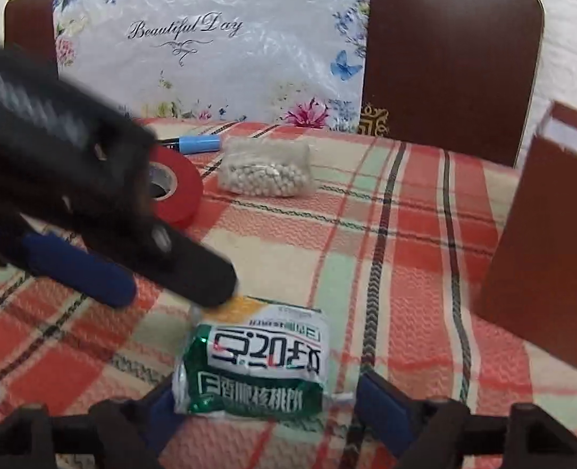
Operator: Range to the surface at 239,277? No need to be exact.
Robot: 22cm
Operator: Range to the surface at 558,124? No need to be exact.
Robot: 25cm
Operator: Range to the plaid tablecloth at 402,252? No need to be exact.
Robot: 24cm
